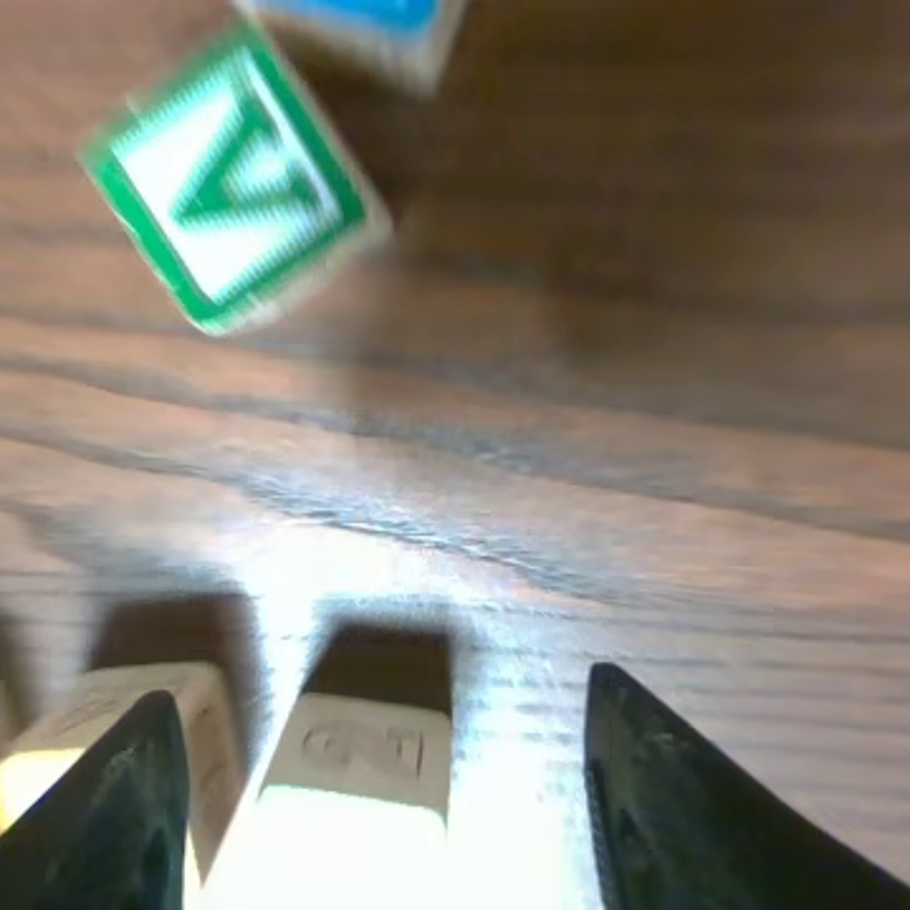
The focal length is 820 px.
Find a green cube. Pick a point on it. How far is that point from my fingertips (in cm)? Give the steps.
Where the fingertips would meet: at (358, 752), depth ≈ 9.5 cm
Green cube: at (231, 180), depth ≈ 10.9 cm
Forward = object depth - fingertip depth = 10.9 - 9.5 = 1.4 cm
Right of the fingertips ≈ -1.7 cm
Down from the fingertips ≈ -7.1 cm
Straight-line distance = √(forward² + right² + down²) = √(1.4² + (-1.7)² + (-7.1)²) = 7.4 cm
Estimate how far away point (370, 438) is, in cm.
14.4
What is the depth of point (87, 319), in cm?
14.7
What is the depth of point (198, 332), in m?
0.145
